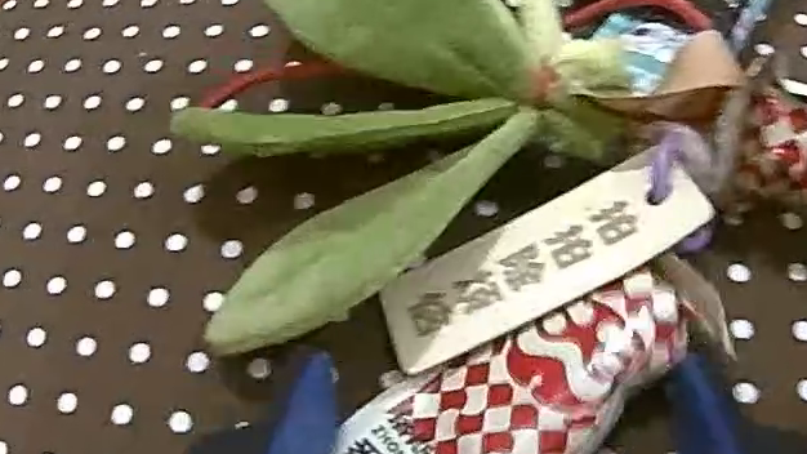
If the photo were mistakenly rotated 180 degrees and then flipped left-to-right, which side of centre would the wooden tag at (547, 270) be on, right or left?
Right
From the viewpoint of someone looking back toward the camera, is the wooden tag at (547, 270) on their right or left?
Left
